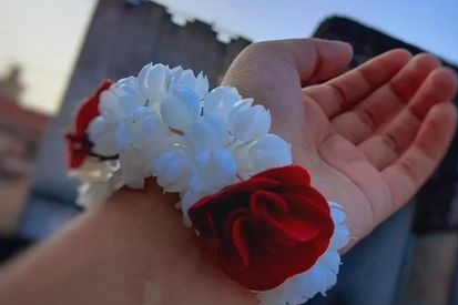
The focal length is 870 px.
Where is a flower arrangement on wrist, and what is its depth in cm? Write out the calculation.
Location: (215, 182)
Endpoints: (100, 87), (335, 280)
Span in pixels = √((335 - 100)² + (280 - 87)²) = 304 px
True span ≈ 9.5 cm
Depth = focal length · true span / span in pixels = 870 · 9.5 / 304 = 27.2 cm
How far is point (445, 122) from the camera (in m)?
0.39
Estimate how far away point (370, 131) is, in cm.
39.0
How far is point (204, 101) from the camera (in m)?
0.28
